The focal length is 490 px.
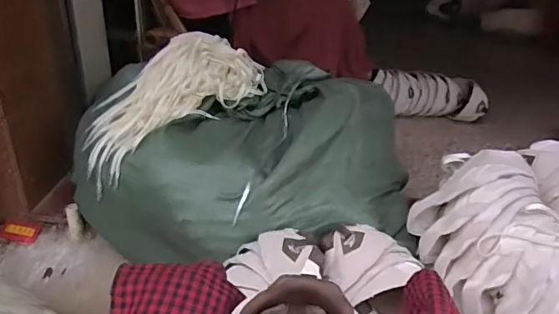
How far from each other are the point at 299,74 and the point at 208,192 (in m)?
0.398

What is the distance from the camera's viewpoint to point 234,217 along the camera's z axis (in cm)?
82.3

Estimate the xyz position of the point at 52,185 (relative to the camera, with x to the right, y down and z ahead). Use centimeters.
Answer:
(-54.3, 6.9, 117.7)

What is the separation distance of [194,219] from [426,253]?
396 millimetres

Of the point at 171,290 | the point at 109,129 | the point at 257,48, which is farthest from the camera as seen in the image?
the point at 257,48

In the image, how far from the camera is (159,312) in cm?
43.6

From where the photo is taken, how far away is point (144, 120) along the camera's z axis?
36.97 inches

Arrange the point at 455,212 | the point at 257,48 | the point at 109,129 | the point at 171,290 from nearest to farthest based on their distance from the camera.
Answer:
the point at 171,290, the point at 455,212, the point at 109,129, the point at 257,48

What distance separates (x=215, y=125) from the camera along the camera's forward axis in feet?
3.167

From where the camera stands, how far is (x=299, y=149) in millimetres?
873

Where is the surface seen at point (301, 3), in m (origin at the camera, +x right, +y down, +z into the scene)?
(0.060, -0.415, 1.338)

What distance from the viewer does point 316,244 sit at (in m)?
0.798

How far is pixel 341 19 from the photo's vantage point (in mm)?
1337

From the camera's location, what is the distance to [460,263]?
78.1 centimetres

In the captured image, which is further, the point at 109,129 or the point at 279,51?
the point at 279,51

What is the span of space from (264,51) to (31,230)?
747 millimetres

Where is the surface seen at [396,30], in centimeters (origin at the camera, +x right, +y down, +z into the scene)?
(59.9, -64.6, 252.1)

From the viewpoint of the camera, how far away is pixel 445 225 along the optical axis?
81.9 cm

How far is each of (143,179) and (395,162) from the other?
507 mm

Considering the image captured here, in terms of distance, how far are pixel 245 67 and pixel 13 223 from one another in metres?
0.649

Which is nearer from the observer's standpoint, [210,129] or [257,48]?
[210,129]

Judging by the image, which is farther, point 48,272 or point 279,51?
point 279,51

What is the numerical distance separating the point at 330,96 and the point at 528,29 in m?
1.910
